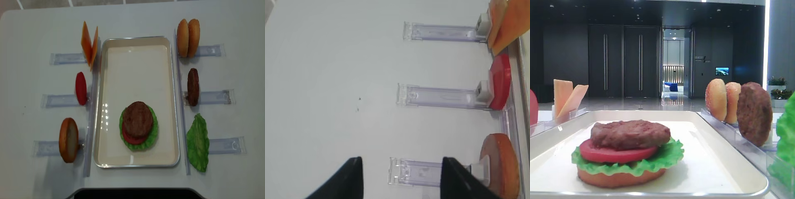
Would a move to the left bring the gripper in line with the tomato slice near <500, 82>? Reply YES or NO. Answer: NO
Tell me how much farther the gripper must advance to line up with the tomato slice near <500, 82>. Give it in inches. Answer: 9.0 inches
